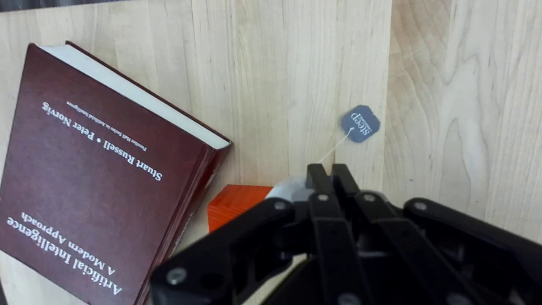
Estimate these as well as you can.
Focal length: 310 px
I want a half-size crop that includes the dark red book. Which half do I discard, left or right?
(A) right
(B) left
-> (A)
Using column numbers that increase to the right, is the column of the blue-grey tag at [360, 123] the bigger number compared with the dark red book?
(A) no
(B) yes
-> (B)
From the camera's view, to catch the blue-grey tag at [360, 123] before it topples sideways into the red block at [237, 199], put the support on its left or right side?
(A) right
(B) left
-> (B)
Measuring in pixels up from the bottom edge of the photo, is the dark red book at a lesser height than the blue-grey tag at [360, 123]?
(A) yes
(B) no
-> (A)
